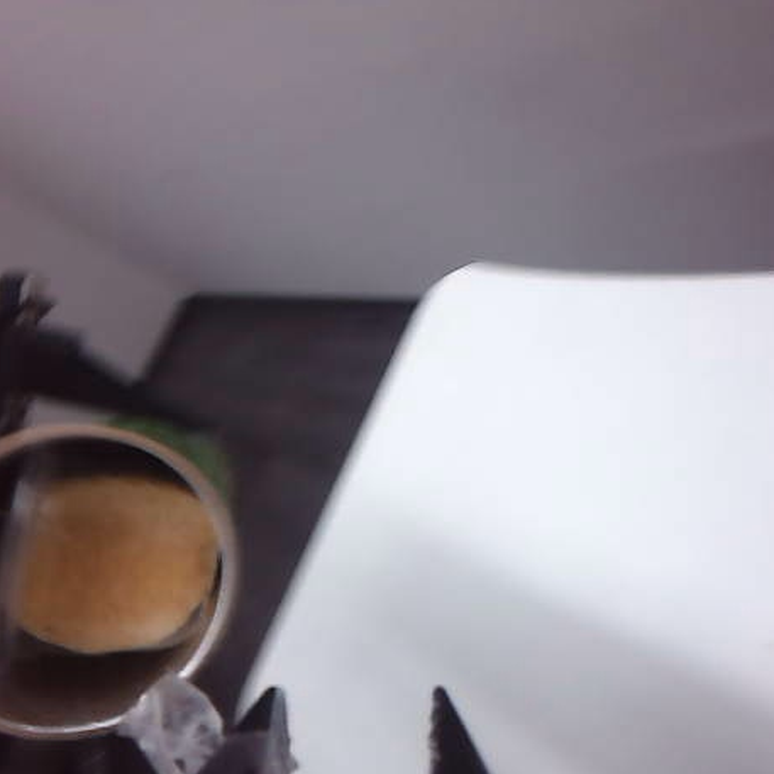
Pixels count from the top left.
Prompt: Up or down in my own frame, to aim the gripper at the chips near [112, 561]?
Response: Down.

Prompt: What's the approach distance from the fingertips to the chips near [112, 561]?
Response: 76 mm.

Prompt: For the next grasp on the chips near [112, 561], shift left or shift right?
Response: Left.

